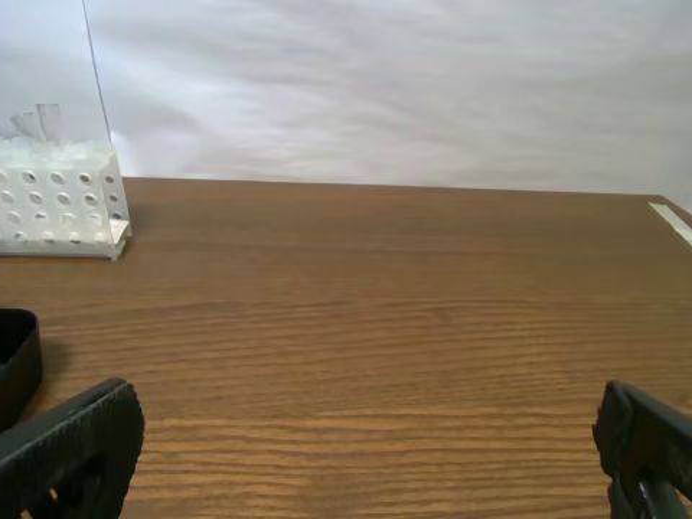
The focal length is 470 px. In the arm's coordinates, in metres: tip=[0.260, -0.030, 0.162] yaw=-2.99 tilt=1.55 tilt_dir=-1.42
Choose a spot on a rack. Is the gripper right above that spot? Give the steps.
Rack: pixel (16, 203)
Going straight down, the gripper lands: below the picture
Gap right in the picture ≈ -0.297 m
Gap up in the picture ≈ 0.297 m
Picture right, in the arm's axes = (cos(yaw), sin(yaw)) = (cos(-2.99), sin(-2.99)) = (-0.989, -0.151)
Picture up, in the arm's axes = (-sin(yaw), cos(yaw)) = (0.151, -0.989)
Move = gap right * picture right + gap up * picture up = -0.297 * (-0.989, -0.151) + 0.297 * (0.151, -0.989) = (0.339, -0.249) m
New position = tip + move = (0.260, -0.030) + (0.339, -0.249) = (0.599, -0.279) m
Length of the move = sqrt(0.339^2 + (-0.249)^2) = 0.421 m
Lined up (within 0.02 m)? 0.421 >= 0.02, so no
